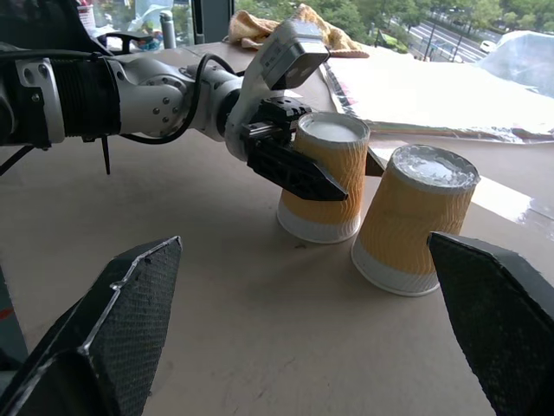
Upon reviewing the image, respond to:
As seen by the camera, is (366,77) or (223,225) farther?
(366,77)

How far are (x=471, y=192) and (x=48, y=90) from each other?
27.8cm

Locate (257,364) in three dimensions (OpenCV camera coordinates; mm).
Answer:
(-8, 87, 190)

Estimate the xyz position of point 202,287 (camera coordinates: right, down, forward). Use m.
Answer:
(-0.047, 0.053, 0.230)

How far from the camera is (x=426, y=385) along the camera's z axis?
0.185 metres

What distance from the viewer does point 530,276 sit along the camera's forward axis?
0.219ft

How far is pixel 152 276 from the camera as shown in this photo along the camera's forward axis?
8.1 centimetres

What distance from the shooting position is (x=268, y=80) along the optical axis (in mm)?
249

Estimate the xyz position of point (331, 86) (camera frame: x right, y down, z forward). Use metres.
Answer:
(0.088, -0.179, 0.506)

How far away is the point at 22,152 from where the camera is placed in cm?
29.7

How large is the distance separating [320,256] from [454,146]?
0.256 meters

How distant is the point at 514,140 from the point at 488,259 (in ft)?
1.461

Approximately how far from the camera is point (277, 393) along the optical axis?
7.03 inches

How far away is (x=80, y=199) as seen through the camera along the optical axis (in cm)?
29.5

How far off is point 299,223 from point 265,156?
60mm

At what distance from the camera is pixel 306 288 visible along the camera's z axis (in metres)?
0.235

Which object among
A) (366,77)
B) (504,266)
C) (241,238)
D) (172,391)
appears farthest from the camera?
(366,77)

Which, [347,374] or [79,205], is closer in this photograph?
[347,374]

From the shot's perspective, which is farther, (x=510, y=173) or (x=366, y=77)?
(x=366, y=77)

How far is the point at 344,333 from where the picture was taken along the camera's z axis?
20.9 centimetres

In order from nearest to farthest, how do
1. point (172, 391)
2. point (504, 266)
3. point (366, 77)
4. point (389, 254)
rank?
1. point (504, 266)
2. point (172, 391)
3. point (389, 254)
4. point (366, 77)

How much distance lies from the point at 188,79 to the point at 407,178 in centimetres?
19.5

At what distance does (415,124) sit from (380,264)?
0.250m
